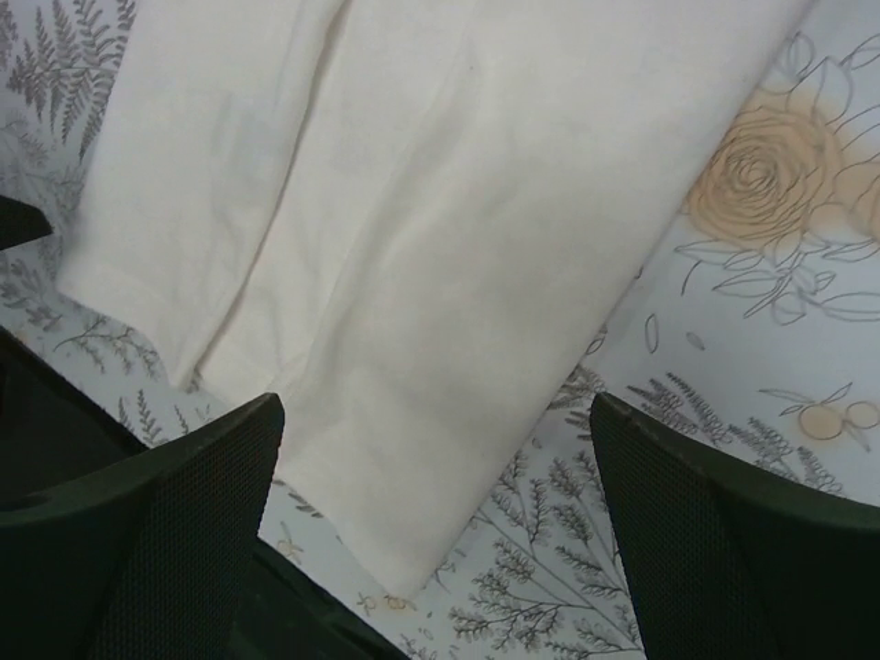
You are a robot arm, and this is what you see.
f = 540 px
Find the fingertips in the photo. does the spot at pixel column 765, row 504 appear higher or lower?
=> In the photo, the spot at pixel column 765, row 504 appears lower than the fingertips.
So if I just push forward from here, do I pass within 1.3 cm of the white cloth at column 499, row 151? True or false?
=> false
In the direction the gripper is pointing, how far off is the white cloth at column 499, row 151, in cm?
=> 9.6 cm along the approach axis.
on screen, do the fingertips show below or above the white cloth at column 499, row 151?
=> In the shot, the fingertips are below the white cloth at column 499, row 151.
